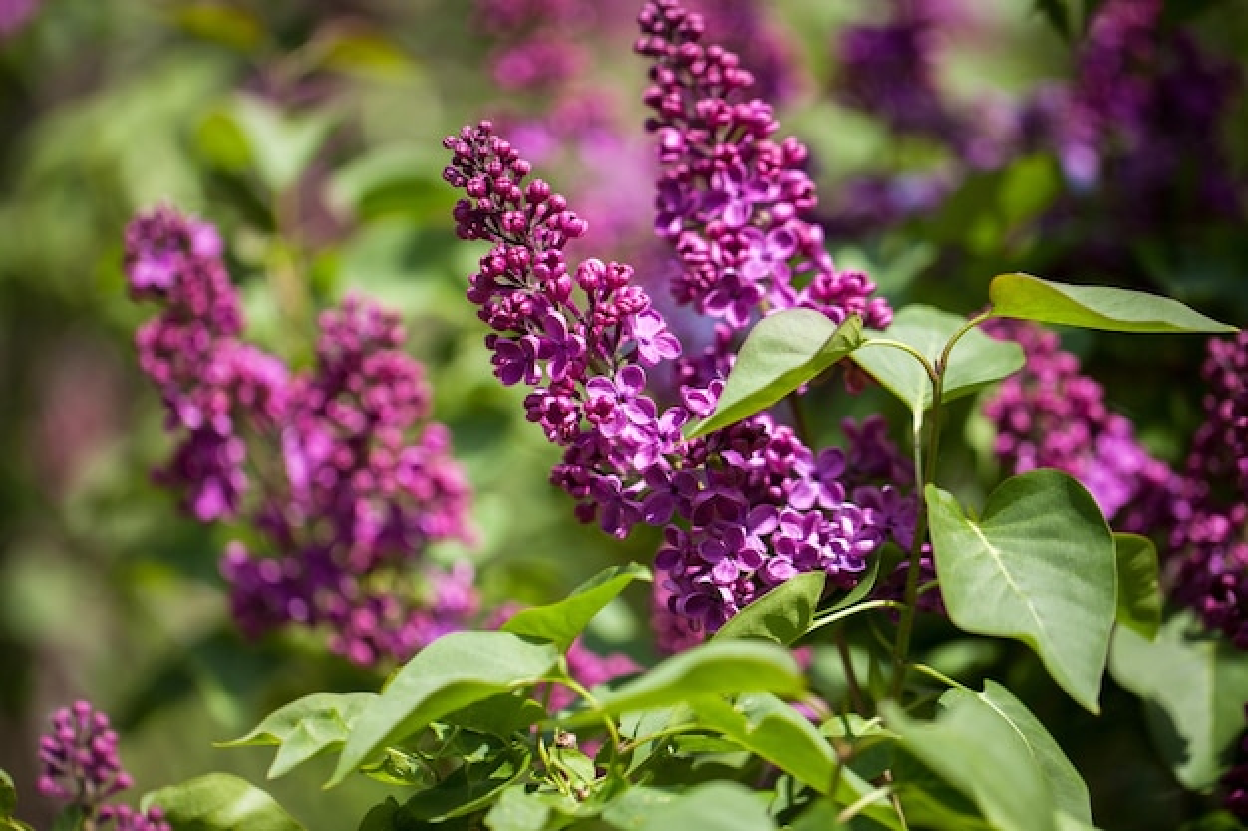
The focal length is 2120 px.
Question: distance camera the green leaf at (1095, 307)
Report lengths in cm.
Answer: About 48.2 centimeters

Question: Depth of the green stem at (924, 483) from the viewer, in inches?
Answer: About 21.2 inches

